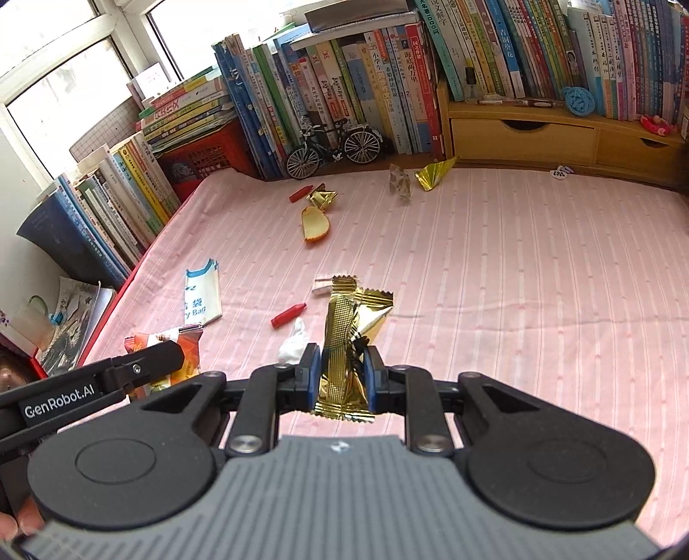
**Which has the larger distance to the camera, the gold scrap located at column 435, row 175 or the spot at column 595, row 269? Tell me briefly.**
The gold scrap located at column 435, row 175 lies farther out.

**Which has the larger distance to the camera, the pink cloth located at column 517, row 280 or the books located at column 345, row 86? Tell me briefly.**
The books lies farther out.

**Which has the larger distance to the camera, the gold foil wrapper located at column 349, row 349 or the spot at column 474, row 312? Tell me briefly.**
The spot at column 474, row 312 lies farther out.

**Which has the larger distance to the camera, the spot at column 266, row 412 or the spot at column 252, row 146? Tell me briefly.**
The spot at column 252, row 146 lies farther out.

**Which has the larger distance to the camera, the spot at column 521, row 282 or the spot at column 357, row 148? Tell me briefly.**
The spot at column 357, row 148 lies farther out.

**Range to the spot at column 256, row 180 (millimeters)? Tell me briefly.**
Looks like 602 mm.

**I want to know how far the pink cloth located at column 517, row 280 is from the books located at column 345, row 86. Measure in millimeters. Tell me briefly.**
approx 403 mm

